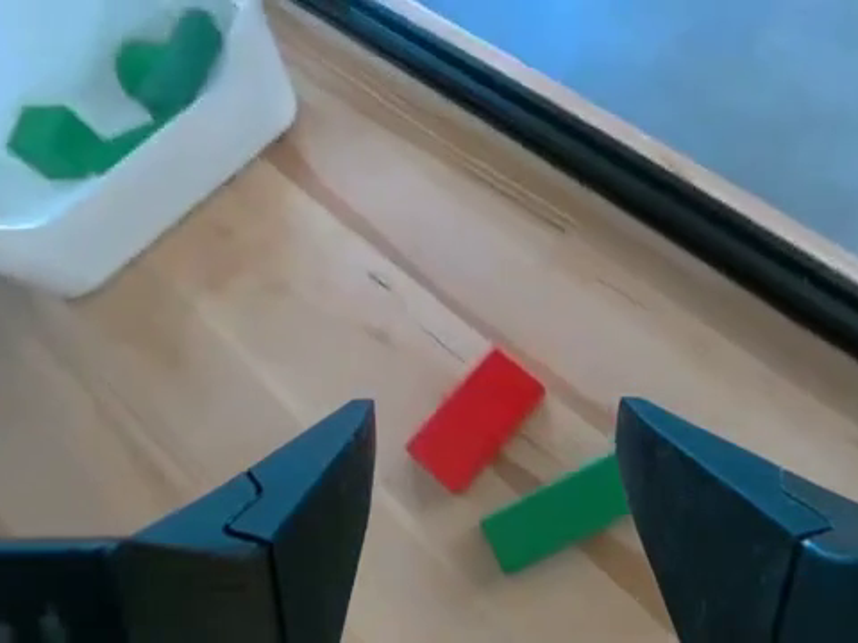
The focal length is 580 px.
Question: To set a sponge in the opposite half of the image from the part of the white bin @ [4, 54], should the robot put it in the right or left half?
(1) left (2) right
Answer: (2) right

Question: The white bin @ [4, 54] sits toward which compass direction, west or east, if this photo was taken with the camera level and looking north?
(1) east (2) west
Answer: (2) west

Question: If air were blown at the green block @ [572, 508] from the outside inward toward the photo's middle, which way would the green block @ [572, 508] be pushed, right or left?
(1) right (2) left
Answer: (2) left

